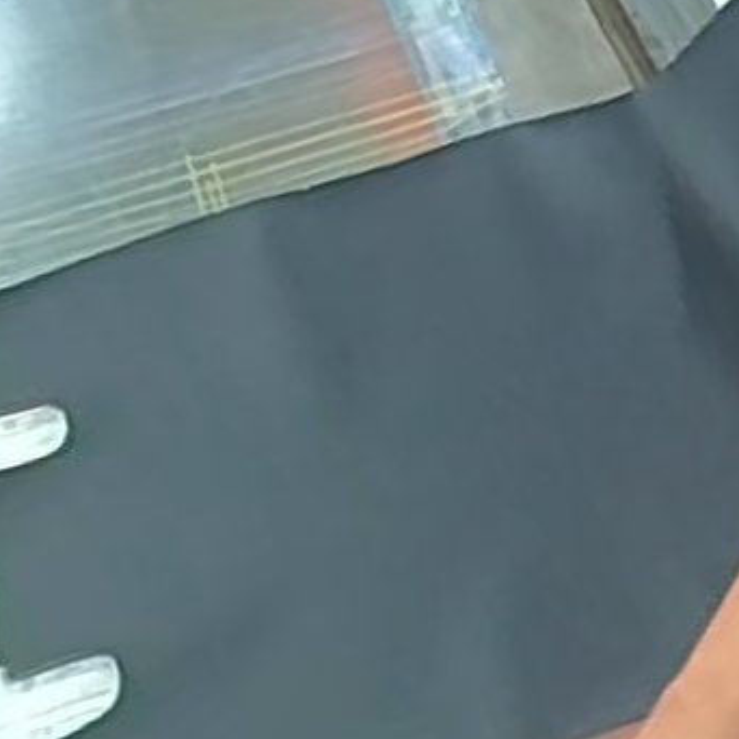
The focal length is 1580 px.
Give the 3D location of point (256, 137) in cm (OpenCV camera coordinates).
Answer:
(-5.8, -12.0, 82.2)

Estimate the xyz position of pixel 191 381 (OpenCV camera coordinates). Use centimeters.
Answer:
(-8.1, 0.5, 74.7)

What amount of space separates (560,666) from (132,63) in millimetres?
415

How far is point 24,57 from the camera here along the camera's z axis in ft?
2.888

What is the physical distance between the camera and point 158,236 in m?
0.795

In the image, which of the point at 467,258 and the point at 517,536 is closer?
the point at 517,536

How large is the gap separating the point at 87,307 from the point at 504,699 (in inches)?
11.14

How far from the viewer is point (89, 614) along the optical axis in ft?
2.237

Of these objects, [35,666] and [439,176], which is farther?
[439,176]

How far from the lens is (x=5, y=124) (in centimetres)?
85.1

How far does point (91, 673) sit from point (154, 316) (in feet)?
0.589

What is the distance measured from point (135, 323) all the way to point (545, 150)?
0.717ft

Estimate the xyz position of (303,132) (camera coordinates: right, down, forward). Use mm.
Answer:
(-34, -122, 817)

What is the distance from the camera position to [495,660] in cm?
64.9

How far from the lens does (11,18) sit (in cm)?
91.0

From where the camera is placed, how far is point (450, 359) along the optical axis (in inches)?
29.07

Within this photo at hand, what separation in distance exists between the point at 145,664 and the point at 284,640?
56 mm

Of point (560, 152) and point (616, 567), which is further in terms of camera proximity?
point (560, 152)

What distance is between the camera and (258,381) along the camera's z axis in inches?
29.23

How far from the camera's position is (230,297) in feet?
2.519

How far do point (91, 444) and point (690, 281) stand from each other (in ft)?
0.928
